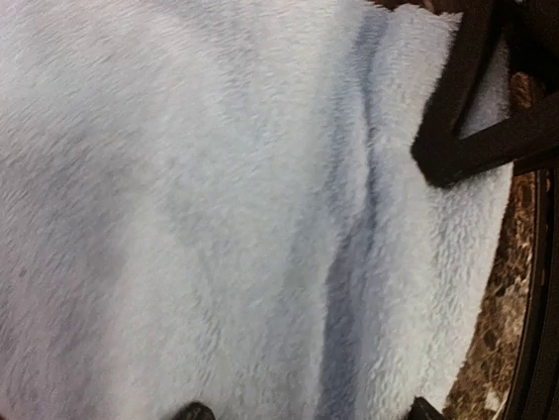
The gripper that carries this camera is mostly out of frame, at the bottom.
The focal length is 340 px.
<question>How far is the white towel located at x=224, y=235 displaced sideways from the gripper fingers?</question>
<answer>That's 2.4 cm to the left.</answer>
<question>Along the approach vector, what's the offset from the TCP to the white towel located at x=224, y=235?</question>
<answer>2.5 cm ahead.</answer>
